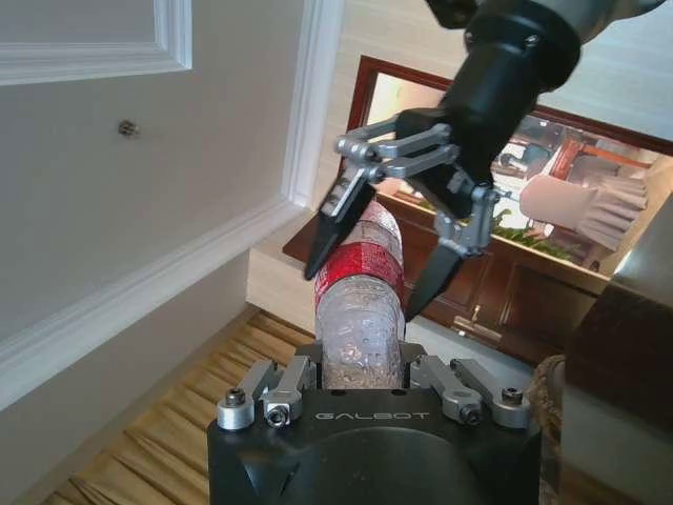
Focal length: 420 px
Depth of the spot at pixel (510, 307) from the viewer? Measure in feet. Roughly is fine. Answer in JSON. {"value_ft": 7}
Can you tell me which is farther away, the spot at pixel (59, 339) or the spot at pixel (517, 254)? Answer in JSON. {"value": "spot at pixel (517, 254)"}
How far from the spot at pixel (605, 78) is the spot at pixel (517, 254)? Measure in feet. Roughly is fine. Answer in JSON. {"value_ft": 3}
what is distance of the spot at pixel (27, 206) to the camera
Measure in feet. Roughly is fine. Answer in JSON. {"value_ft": 5}
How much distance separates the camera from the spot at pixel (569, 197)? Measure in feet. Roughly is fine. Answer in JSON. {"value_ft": 6}
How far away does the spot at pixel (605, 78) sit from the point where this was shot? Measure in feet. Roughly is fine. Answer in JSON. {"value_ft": 5}
